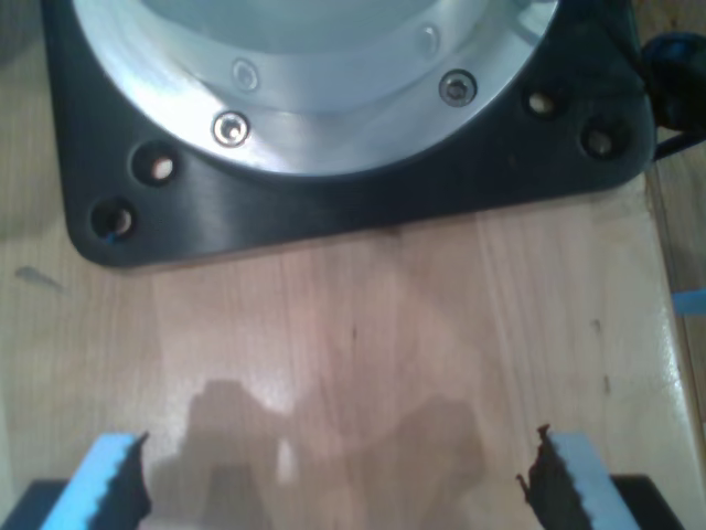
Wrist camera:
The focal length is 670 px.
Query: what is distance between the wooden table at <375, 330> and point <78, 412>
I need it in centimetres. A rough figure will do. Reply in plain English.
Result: Estimated: 8cm.
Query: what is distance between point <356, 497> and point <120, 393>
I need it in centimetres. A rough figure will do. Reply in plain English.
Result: Estimated: 7cm.
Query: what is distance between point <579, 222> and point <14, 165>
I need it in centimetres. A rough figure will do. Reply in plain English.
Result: Estimated: 15cm.
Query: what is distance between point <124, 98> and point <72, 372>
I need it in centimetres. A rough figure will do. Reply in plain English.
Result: Estimated: 7cm.
